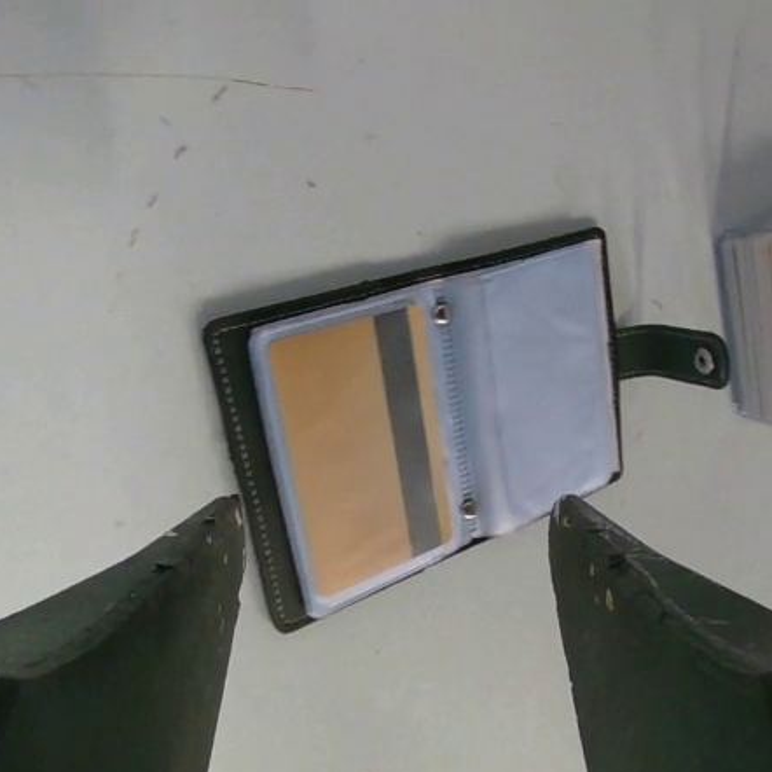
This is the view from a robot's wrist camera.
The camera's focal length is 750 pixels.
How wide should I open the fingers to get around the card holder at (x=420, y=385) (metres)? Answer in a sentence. To fit around the card holder at (x=420, y=385), the fingers should spread 0.099 metres.
